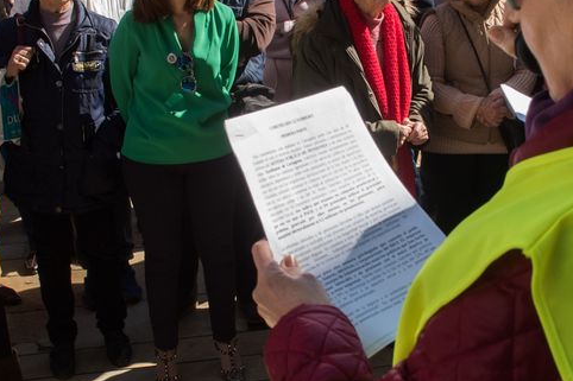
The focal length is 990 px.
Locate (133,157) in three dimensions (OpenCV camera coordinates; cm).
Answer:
(-61, -13, 400)

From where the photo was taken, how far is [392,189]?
181cm

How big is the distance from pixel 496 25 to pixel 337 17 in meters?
0.72

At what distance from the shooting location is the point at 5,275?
5270 millimetres

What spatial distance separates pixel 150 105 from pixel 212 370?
3.86ft

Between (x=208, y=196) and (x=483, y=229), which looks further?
(x=208, y=196)

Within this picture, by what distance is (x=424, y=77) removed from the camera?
431 centimetres

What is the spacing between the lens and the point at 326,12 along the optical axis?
4.09m

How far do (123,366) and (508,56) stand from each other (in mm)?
2143

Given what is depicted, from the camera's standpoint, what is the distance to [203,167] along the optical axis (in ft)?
13.2

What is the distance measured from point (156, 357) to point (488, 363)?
3.35m

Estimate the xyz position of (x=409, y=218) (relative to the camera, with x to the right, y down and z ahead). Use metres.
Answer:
(0.22, 0.05, 1.77)

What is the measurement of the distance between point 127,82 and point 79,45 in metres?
0.33

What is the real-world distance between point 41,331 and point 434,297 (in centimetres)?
384

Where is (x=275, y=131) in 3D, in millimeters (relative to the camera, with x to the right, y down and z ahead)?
(-21, -112, 1868)

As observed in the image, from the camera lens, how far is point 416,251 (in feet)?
5.59

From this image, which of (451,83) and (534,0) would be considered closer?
(534,0)

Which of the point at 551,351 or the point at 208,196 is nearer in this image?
the point at 551,351

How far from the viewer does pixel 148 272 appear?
412 centimetres

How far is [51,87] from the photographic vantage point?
4086 millimetres

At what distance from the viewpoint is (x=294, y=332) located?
4.38ft
